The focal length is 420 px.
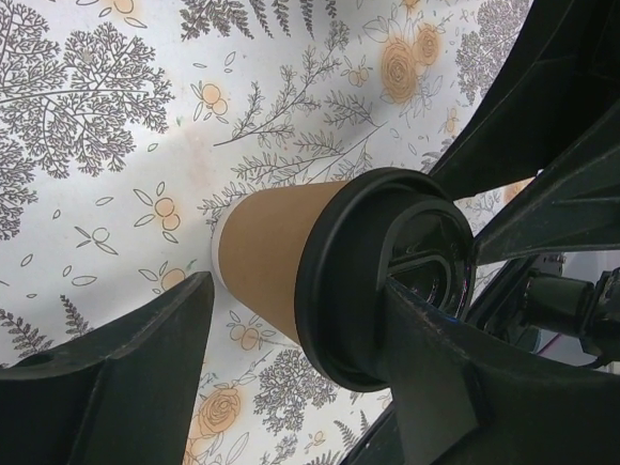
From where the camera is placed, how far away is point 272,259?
159mm

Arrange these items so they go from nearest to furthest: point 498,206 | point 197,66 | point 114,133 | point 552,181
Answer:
point 552,181, point 114,133, point 197,66, point 498,206

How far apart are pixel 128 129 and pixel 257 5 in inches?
3.83

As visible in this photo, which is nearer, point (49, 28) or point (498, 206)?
point (49, 28)

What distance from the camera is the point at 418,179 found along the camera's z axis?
0.158 m

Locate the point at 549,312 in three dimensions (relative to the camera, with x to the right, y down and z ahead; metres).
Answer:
(0.256, 0.086, 0.451)

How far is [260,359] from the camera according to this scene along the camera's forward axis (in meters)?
0.248

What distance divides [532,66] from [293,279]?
0.437 ft

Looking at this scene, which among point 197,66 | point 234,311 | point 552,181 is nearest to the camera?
point 552,181

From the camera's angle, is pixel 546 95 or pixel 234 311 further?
pixel 234 311

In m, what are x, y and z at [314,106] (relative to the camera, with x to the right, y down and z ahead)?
(0.003, -0.076, 0.253)

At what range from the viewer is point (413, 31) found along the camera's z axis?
12.08 inches

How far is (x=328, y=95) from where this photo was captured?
10.21 inches

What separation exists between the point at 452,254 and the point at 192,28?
0.157 meters

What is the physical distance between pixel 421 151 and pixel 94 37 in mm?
239

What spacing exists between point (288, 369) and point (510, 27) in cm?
37.4

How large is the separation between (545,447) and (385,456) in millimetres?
336

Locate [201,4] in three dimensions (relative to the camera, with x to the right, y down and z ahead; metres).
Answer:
(-0.052, -0.110, 0.199)

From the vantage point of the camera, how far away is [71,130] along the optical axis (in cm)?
16.9

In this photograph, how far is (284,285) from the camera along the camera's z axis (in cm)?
14.9

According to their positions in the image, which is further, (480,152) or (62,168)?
(480,152)

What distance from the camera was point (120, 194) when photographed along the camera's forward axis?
0.184 metres

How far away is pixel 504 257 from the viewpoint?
0.170 m
